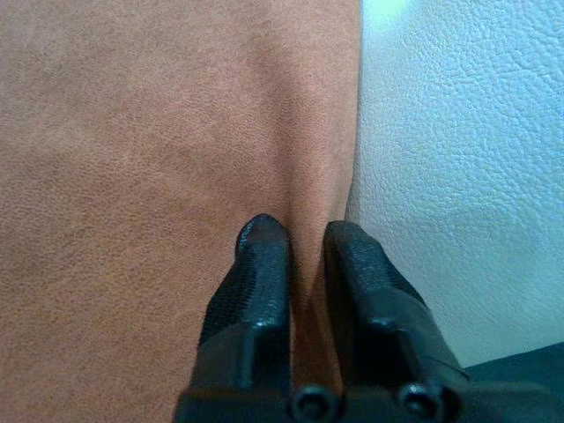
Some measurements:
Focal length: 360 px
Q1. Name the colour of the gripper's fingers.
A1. Black

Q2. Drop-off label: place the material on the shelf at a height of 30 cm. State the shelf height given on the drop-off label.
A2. The shelf height given on the label is 30 cm.

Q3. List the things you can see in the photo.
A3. A brown leather-like sheet, a pale grained leather-like surface, a dark area in the bottom right corner and two black gripper fingers are in view.

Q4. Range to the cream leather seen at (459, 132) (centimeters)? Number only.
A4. 11.9

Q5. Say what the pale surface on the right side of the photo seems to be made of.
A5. It seems to be made of leather or a leather-like material with a grainy texture.

